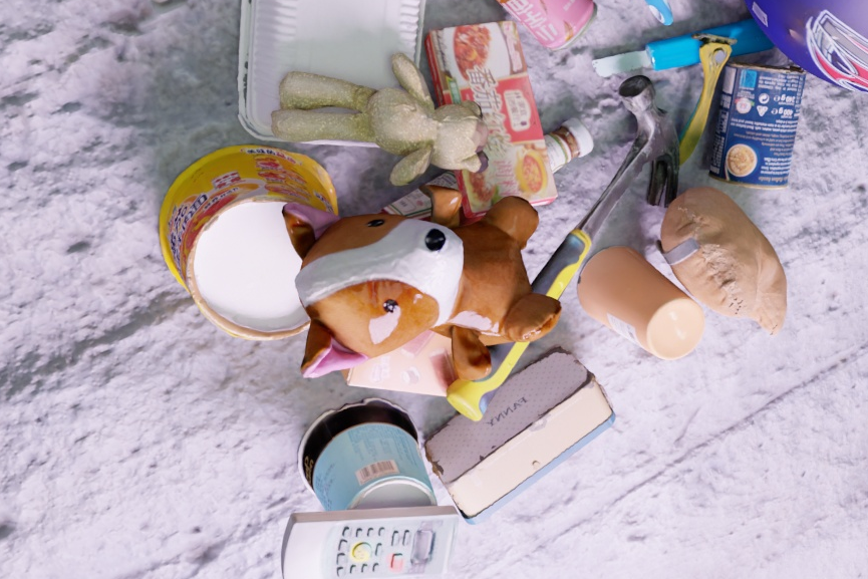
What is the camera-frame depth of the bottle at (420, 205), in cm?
78.2
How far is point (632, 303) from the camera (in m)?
0.81
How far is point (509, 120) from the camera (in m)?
0.73
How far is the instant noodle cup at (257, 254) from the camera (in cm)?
68.8
